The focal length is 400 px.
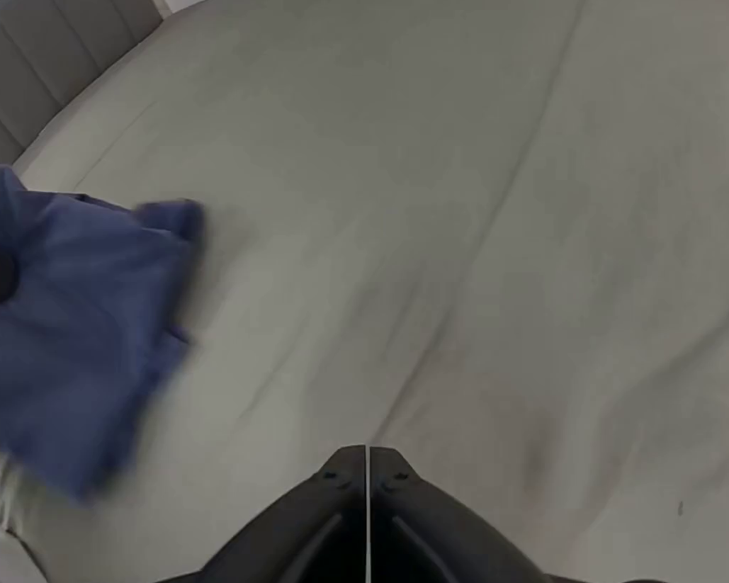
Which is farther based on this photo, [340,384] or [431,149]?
[431,149]

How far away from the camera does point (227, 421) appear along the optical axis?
18.8cm

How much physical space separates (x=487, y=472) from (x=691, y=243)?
0.161 meters

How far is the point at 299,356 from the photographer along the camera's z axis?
19.7 centimetres

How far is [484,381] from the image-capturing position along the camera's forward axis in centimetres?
16.7

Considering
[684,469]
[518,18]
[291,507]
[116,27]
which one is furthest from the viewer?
[116,27]

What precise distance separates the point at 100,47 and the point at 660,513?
4.268 ft

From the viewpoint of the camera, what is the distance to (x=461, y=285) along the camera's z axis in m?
0.194

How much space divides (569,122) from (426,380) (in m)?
0.199

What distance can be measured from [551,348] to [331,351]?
103 millimetres

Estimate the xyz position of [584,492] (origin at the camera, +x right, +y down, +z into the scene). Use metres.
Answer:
(0.087, 0.080, 0.132)

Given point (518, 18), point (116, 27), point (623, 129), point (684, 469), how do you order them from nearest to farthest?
point (684, 469)
point (623, 129)
point (518, 18)
point (116, 27)

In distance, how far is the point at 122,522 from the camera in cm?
17.1

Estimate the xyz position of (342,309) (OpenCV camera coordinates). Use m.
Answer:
(-0.011, 0.009, 0.204)

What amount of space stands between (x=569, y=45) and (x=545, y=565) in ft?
1.264

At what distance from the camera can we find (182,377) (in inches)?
8.24

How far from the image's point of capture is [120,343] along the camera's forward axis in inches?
8.74

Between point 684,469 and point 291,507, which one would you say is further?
point 684,469

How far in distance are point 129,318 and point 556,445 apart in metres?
0.244

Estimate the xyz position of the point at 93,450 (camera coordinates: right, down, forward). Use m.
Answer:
(-0.156, 0.093, 0.187)

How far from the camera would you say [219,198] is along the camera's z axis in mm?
287

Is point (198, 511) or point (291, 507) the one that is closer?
point (291, 507)

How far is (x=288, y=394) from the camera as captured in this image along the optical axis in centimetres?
18.8
